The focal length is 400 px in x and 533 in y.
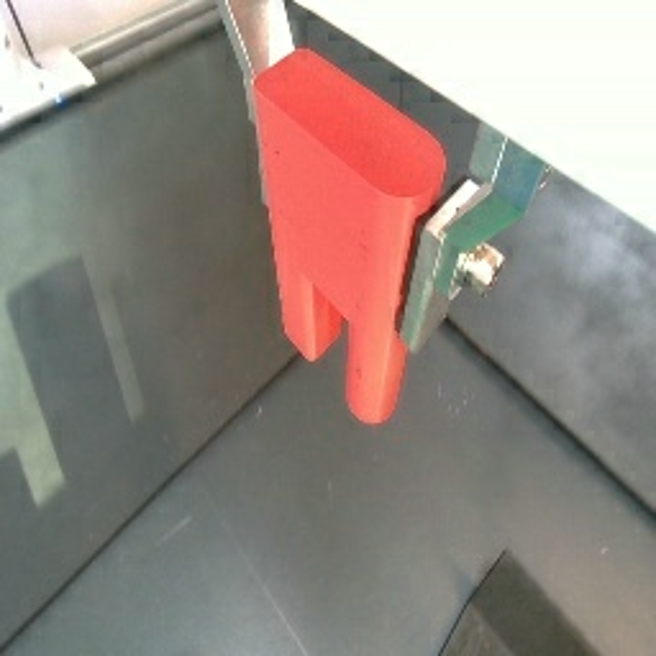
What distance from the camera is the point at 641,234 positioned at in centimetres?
32.3

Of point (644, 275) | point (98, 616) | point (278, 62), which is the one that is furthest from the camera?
point (644, 275)

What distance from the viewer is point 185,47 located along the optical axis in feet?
1.01

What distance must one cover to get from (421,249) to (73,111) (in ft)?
0.89

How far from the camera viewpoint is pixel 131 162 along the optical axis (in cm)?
29.2

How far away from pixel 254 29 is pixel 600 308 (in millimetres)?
335

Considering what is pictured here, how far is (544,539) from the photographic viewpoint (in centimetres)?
31.4

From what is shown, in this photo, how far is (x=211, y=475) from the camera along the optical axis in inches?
13.00

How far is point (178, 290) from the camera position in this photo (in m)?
0.32

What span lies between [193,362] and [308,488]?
12.1cm

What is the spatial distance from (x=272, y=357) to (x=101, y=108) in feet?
0.64

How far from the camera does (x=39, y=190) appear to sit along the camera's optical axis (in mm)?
263

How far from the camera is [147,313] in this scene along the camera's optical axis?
0.30 metres

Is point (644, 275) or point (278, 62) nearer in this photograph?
point (278, 62)

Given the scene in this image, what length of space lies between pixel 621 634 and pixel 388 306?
11.83 inches

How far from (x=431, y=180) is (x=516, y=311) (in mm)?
298

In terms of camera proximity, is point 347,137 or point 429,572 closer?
point 347,137

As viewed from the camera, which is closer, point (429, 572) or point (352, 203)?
point (352, 203)

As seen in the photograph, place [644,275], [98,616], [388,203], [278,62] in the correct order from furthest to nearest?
[644,275], [98,616], [278,62], [388,203]

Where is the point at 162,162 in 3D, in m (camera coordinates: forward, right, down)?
(0.303, -0.120, -0.096)

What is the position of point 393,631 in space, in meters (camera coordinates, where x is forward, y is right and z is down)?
(0.284, 0.052, 0.161)

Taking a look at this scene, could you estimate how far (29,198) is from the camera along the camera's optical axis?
0.26 meters

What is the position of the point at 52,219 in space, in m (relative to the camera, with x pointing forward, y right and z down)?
(0.268, -0.181, -0.057)
